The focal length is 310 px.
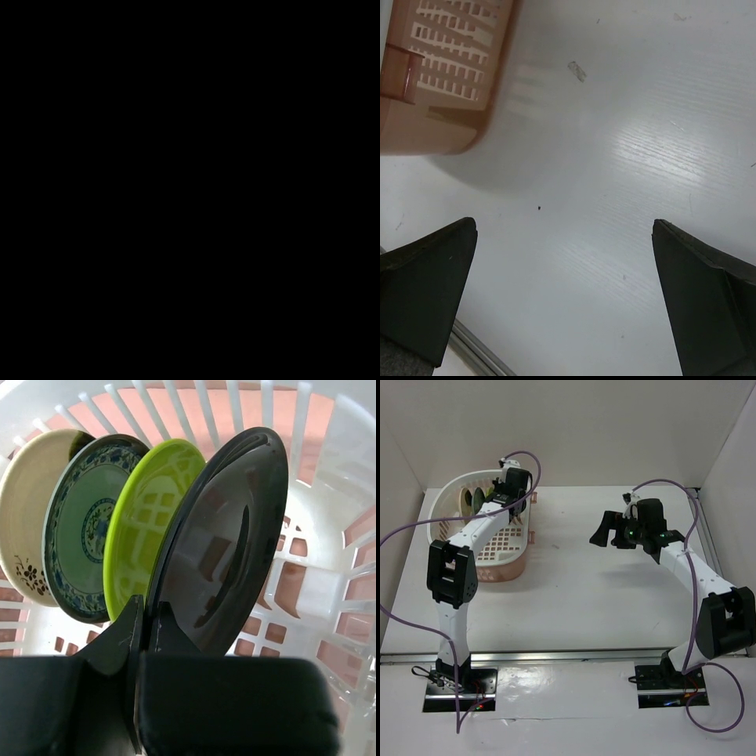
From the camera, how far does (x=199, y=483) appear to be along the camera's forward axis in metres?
0.131

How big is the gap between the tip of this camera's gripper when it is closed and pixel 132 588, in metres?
0.050

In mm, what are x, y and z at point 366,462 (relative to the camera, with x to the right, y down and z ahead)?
(100, -59, 180)

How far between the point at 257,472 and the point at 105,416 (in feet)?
0.464

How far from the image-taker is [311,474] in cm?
24.5

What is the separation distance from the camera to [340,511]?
0.784 ft

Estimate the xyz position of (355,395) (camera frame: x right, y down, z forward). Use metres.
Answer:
(0.082, -0.085, 0.157)

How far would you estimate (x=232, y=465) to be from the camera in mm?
156

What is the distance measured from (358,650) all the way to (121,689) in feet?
0.458

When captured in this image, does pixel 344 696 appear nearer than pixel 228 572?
Yes

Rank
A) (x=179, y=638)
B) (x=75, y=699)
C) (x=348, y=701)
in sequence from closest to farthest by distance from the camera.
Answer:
(x=75, y=699), (x=179, y=638), (x=348, y=701)

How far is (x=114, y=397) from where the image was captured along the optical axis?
22.3 centimetres

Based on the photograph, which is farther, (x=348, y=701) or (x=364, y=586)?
(x=364, y=586)

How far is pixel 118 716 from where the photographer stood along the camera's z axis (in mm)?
61

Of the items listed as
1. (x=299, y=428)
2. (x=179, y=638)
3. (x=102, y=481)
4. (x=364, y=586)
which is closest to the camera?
(x=179, y=638)

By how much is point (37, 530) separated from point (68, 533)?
4.2 cm

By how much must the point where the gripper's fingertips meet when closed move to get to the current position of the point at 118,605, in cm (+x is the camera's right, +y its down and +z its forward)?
(-2.4, 0.5, 3.5)

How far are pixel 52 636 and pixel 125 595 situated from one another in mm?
198

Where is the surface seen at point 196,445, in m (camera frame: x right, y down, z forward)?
(0.007, -0.107, 0.271)

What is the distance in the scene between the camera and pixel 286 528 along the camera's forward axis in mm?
288

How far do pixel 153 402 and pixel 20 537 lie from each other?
0.140 meters

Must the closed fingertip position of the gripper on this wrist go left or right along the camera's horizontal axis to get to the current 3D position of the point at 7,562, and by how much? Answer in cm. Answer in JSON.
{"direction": "left", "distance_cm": 11.2}

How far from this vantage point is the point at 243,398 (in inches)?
7.92

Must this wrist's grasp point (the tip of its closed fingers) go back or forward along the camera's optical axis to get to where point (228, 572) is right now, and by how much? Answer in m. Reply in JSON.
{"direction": "forward", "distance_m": 0.045}

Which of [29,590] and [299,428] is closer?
[299,428]

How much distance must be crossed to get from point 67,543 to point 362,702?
0.192 metres

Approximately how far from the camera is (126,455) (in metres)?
0.239
